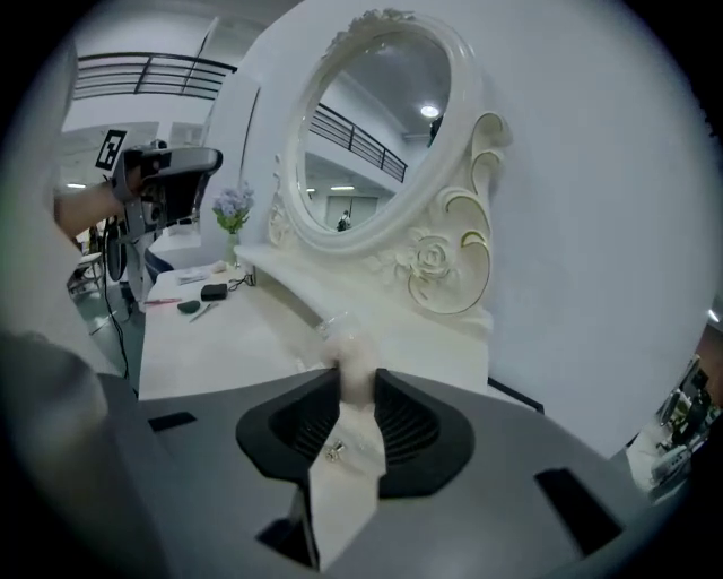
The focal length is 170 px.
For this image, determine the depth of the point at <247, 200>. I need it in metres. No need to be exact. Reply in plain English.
Relative to the camera, the point at <247, 200> sits at a depth of 0.51 metres.
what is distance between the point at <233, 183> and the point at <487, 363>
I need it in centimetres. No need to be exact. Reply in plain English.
The point at <233, 183> and the point at <487, 363> are 139 centimetres apart.
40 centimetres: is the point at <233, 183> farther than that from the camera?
Yes.
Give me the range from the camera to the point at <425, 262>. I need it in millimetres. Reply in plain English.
The distance from the camera to the point at <425, 262> is 240 millimetres.
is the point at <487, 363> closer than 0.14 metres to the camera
No.
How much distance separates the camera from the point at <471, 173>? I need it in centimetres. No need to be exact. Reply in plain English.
The camera sees the point at <471, 173> at a depth of 18 centimetres.
